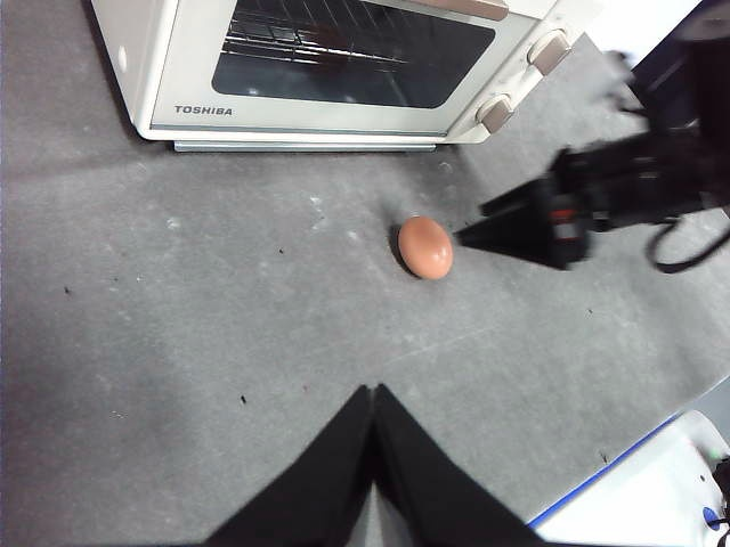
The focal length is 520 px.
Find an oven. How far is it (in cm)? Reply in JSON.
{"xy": [172, 68], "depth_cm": 32.5}
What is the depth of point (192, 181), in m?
0.397
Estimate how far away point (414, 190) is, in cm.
52.2
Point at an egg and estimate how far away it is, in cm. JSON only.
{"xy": [424, 246], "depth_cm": 45.0}
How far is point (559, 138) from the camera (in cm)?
74.1
